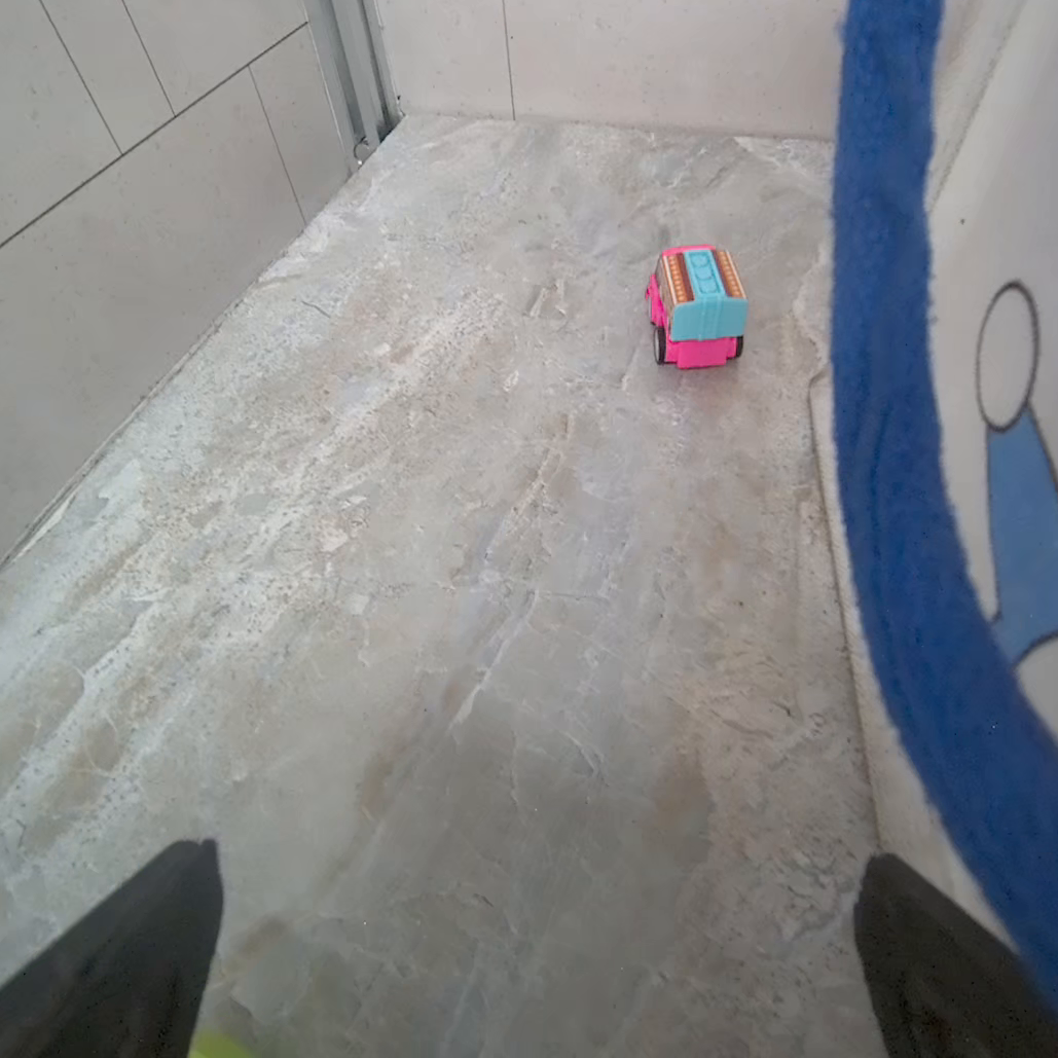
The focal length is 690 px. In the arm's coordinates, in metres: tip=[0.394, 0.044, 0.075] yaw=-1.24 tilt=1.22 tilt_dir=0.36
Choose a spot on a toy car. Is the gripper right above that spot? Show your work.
Toy car: at (700, 322)
Spot straight below the gripper: (580, 950)
Error right in the image ≈ 0.046 m
Error up in the image ≈ 0.159 m
Image right, in the arm's axes = (cos(yaw), sin(yaw)) = (cos(-1.24), sin(-1.24)) = (0.325, -0.946)
Image up, in the arm's axes = (-sin(yaw), cos(yaw)) = (0.946, 0.325)
Move = error right × image right + error up × image up = 0.046 × (0.325, -0.946) + 0.159 × (0.946, 0.325) = (0.165, 0.008) m
Goal = tip + move = (0.394, 0.044) + (0.165, 0.008) = (0.559, 0.052) m
Distance to move = √(0.165² + 0.008²) = 0.165 m
Lined up (within 0.02 m)? 0.165 ≥ 0.02, so no
